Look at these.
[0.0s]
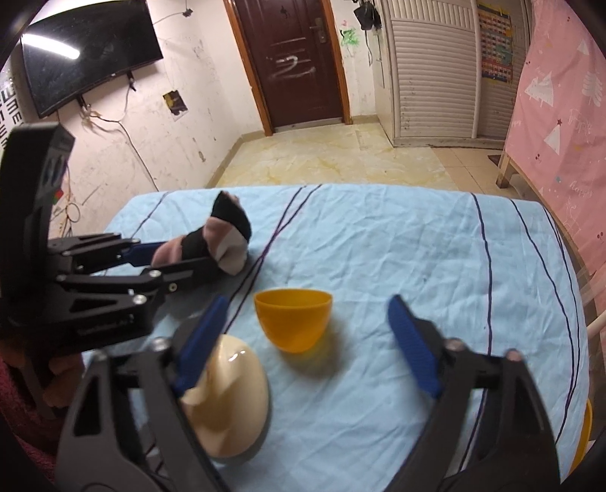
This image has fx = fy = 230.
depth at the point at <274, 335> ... 4in
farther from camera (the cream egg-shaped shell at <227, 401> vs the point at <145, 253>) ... the point at <145, 253>
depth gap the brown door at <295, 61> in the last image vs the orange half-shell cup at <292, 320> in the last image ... 63in
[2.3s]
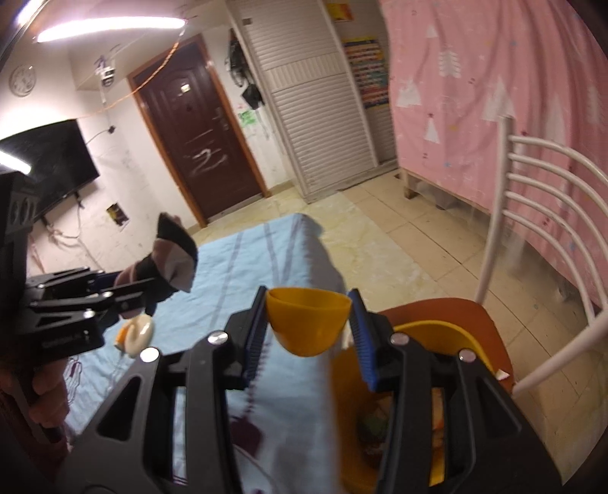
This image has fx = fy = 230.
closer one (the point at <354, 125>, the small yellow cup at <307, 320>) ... the small yellow cup at <307, 320>
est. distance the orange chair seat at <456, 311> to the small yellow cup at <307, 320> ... 21in
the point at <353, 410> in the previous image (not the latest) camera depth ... 4in
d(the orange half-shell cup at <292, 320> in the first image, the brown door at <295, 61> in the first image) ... 92in
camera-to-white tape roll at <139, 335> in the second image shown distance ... 10in
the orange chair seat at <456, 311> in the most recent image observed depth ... 18in
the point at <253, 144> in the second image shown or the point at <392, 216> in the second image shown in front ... the point at <392, 216> in the second image shown
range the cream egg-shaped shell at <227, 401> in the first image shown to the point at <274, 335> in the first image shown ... 2in
